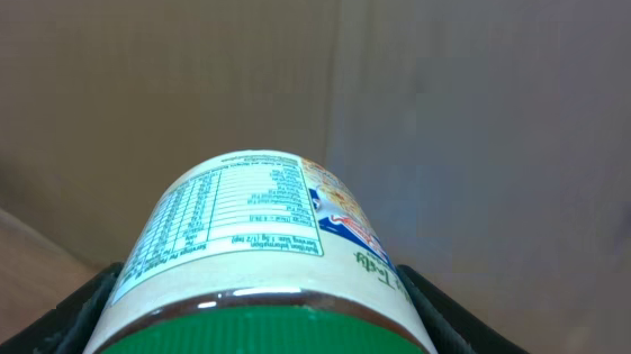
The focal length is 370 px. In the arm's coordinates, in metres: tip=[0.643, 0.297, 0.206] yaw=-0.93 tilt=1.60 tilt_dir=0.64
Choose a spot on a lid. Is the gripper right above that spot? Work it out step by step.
Lid: pixel (245, 329)
Going straight down, the gripper lands at: (268, 283)
Gap right in the image ≈ -0.004 m
Gap up in the image ≈ -0.035 m
Image right, in the arm's axes = (cos(yaw), sin(yaw)) = (cos(-0.93), sin(-0.93)) = (0.598, -0.802)
Image up, in the arm's axes = (-sin(yaw), cos(yaw)) = (0.802, 0.598)
Move = gap right · image right + gap up · image up = -0.004 · (0.598, -0.802) + (-0.035) · (0.802, 0.598) = (-0.030, -0.018) m
Target = tip + move = (0.643, 0.297) + (-0.030, -0.018) = (0.613, 0.279) m
Distance to move = √((-0.030)² + (-0.018)²) = 0.035 m
Lined up (within 0.02 m)? 0.035 ≥ 0.02, so no
